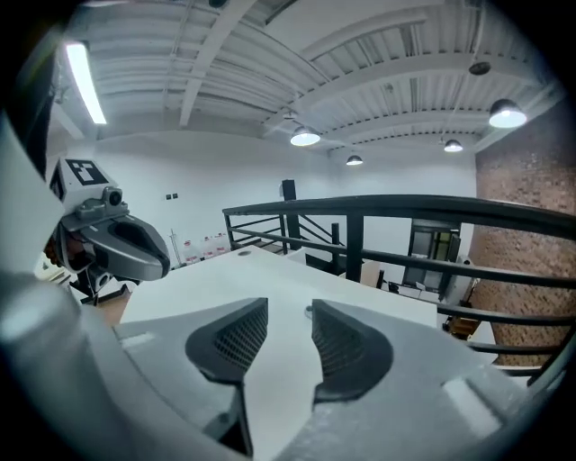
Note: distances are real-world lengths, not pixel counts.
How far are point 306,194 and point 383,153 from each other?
3134 millimetres

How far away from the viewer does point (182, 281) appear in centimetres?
41.4

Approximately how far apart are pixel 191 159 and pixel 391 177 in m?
5.57

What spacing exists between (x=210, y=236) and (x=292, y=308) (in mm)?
2633

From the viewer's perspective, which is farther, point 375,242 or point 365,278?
point 375,242

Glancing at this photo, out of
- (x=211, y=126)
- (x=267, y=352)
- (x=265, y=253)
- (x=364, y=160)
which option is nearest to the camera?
(x=267, y=352)

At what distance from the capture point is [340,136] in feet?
10.70

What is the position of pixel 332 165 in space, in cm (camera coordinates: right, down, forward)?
(167.5, -252.6, 480.7)

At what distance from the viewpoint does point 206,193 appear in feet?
7.55

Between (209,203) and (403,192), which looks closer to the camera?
(209,203)

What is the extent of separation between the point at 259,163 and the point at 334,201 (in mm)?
2932

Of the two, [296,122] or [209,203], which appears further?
[296,122]

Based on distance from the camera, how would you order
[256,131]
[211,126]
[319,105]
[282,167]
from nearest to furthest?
[319,105] < [211,126] < [256,131] < [282,167]

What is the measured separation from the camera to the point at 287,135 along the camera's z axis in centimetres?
334.9

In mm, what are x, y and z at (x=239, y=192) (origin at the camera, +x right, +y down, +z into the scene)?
(-1032, -816, 2721)

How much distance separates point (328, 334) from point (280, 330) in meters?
0.20

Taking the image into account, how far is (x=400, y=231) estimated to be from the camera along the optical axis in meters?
3.98

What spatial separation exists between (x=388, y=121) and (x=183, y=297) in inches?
175.58

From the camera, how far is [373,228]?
449.4 centimetres

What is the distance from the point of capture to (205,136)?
6.895ft

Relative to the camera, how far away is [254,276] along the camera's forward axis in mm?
433

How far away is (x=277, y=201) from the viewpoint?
11.057ft

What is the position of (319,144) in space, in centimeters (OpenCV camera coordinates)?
(101.5, -283.0, 396.8)
